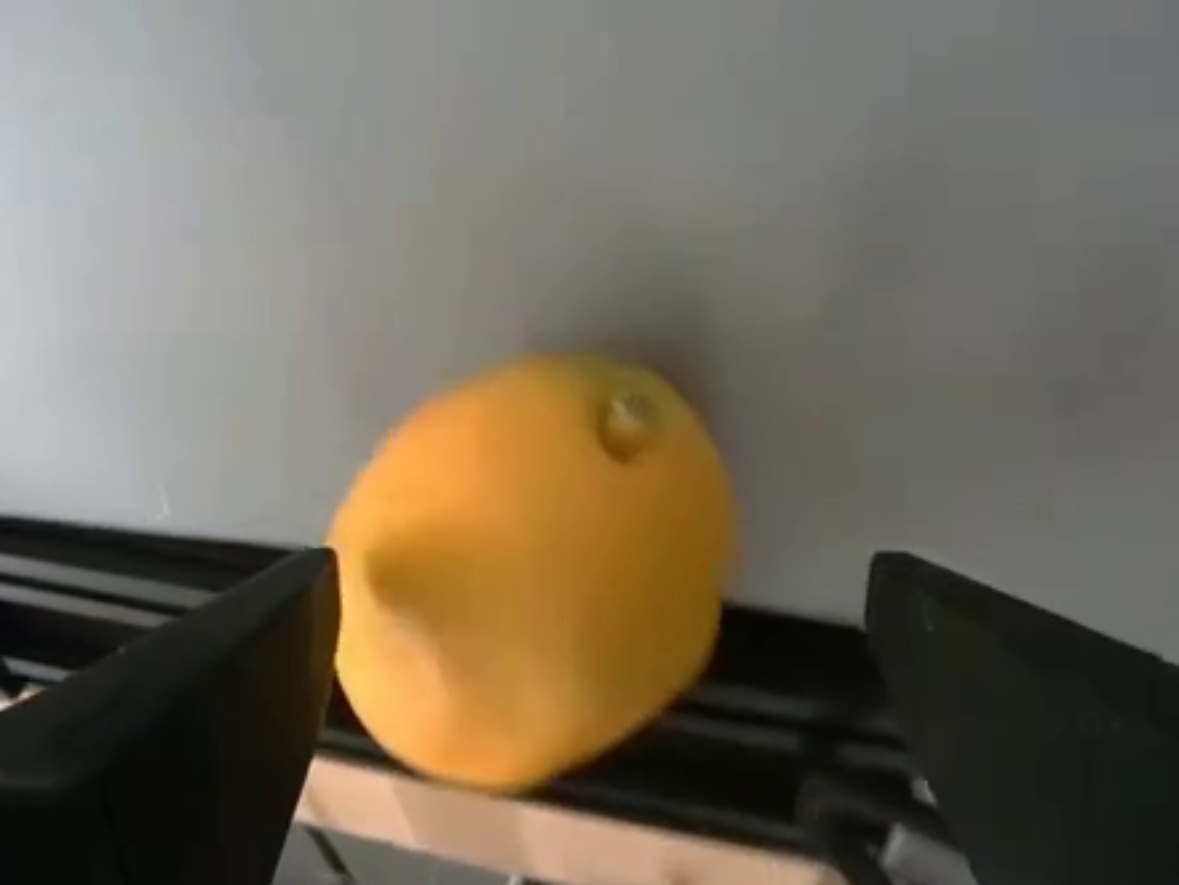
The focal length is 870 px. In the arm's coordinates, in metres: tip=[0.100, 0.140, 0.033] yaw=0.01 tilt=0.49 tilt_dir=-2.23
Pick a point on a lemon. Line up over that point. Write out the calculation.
Lemon: at (533, 568)
Spot straight below the gripper: (609, 586)
Gap right in the picture ≈ -0.009 m
Gap up in the picture ≈ 0.003 m
Picture right, in the arm's axes = (cos(yaw), sin(yaw)) = (cos(0.01), sin(0.01)) = (1.000, 0.010)
Picture up, in the arm's axes = (-sin(yaw), cos(yaw)) = (-0.010, 1.000)
Move = gap right * picture right + gap up * picture up = -0.009 * (1.000, 0.010) + 0.003 * (-0.010, 1.000) = (-0.009, 0.003) m
New position = tip + move = (0.100, 0.140) + (-0.009, 0.003) = (0.091, 0.143) m
Length of the move = sqrt((-0.009)^2 + 0.003^2) = 0.009 m
Lined up before moving (within 0.02 m)? 0.009 < 0.02, so yes
